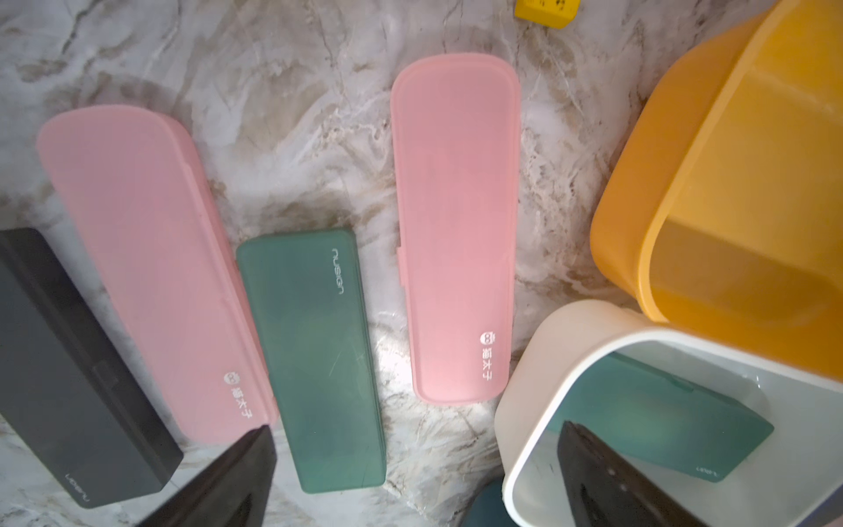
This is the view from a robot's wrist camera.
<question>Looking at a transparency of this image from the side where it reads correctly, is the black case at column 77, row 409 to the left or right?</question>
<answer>left</answer>
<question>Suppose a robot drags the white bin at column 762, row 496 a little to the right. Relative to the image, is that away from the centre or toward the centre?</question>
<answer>away from the centre</answer>
